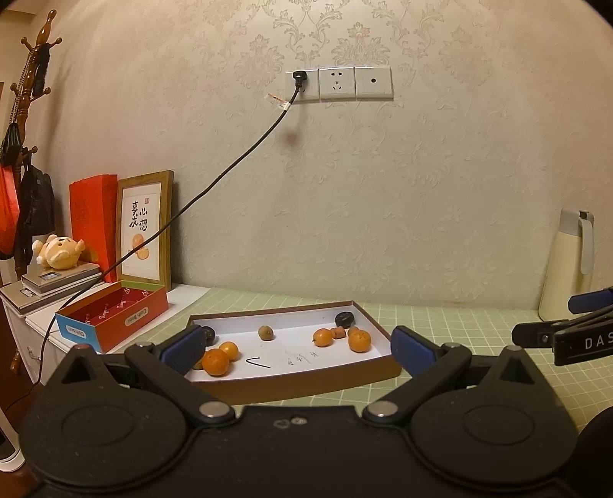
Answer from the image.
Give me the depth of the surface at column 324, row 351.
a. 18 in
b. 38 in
a. 18 in
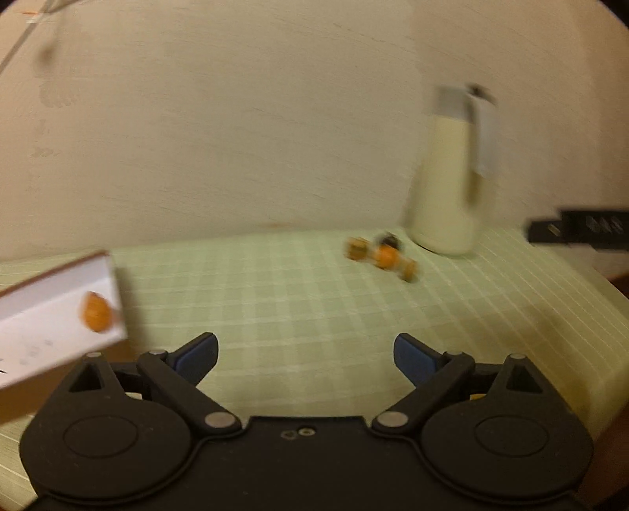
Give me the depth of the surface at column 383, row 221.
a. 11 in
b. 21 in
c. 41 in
b. 21 in
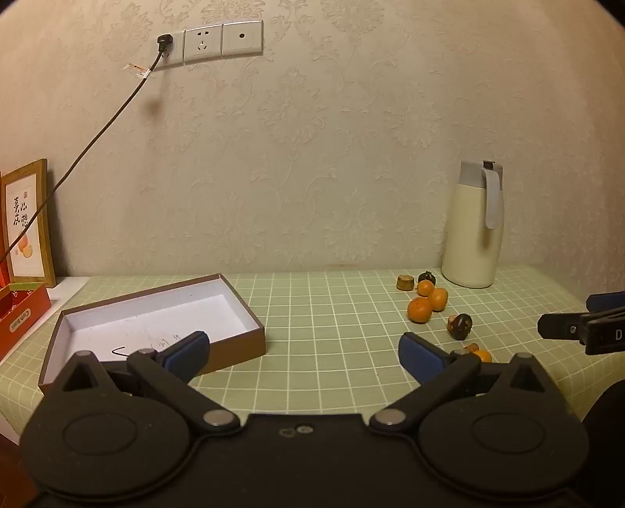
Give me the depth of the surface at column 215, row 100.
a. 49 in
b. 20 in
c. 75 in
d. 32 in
b. 20 in
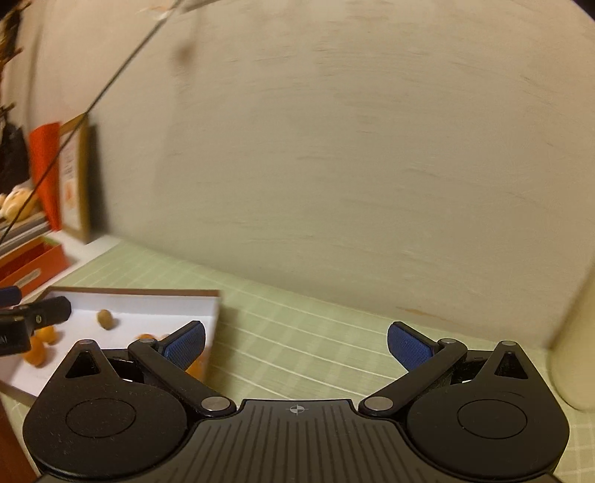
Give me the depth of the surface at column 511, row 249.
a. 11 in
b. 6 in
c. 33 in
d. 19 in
a. 11 in
